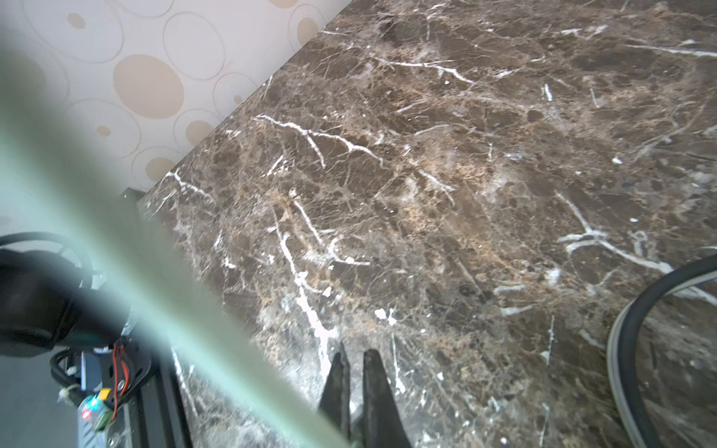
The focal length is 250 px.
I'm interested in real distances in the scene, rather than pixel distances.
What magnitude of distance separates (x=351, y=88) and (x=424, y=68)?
0.385 ft

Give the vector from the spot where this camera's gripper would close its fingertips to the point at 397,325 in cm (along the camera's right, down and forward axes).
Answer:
(3.7, 4.0, 13.6)

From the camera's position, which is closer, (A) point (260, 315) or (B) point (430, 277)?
(B) point (430, 277)

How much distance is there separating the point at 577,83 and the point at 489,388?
1.009 feet

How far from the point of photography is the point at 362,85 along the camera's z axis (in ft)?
1.342

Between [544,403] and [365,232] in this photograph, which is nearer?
[544,403]

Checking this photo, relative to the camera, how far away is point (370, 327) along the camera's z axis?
0.779ft

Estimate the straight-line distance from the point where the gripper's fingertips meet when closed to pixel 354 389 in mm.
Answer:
152

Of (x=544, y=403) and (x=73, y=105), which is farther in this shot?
(x=73, y=105)

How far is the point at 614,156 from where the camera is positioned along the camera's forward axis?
0.753 ft

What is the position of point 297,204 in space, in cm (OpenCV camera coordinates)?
(-8.2, -2.1, 34.2)

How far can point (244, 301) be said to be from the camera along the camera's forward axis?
30.2 centimetres

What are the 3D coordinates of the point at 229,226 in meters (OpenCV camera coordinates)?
(-0.190, 0.008, 0.370)

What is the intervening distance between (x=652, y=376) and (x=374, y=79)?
42.4 centimetres

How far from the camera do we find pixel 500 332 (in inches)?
7.94

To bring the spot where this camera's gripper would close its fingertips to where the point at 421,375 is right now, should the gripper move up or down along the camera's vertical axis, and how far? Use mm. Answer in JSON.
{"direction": "down", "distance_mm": 69}

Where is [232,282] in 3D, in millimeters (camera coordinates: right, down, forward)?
(-160, 74, 321)

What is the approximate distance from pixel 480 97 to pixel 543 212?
0.162 m

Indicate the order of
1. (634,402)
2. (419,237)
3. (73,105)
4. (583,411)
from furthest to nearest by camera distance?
(73,105) > (419,237) > (583,411) > (634,402)

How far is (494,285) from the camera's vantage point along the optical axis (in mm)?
217

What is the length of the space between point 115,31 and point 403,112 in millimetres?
491

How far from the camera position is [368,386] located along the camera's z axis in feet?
0.241

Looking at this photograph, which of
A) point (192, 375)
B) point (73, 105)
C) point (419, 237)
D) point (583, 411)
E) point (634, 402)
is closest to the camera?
point (634, 402)

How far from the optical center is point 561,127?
0.850ft

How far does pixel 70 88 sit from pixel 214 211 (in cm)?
31.3

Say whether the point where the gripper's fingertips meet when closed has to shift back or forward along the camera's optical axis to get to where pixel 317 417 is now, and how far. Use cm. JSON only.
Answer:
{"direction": "back", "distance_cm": 3.1}

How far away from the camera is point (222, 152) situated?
469 mm
